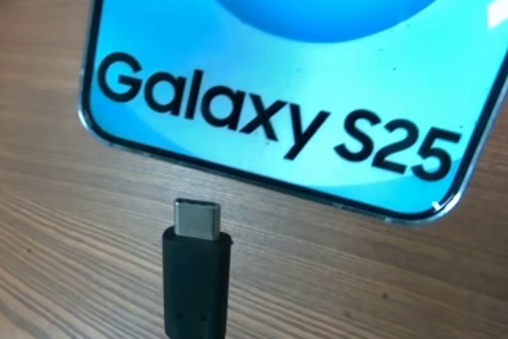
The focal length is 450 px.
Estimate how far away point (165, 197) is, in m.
0.399
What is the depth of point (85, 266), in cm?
42.7
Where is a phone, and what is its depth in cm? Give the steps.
Position in the image: (301, 72)
Opposite edges: (81, 88), (505, 88)
Size in pixels = 505 - 81 = 424 px
True size ≈ 7.0 cm
Depth = focal length × true size / size in pixels = 450 × 7.0 / 424 = 7.4 cm
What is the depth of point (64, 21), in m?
0.509
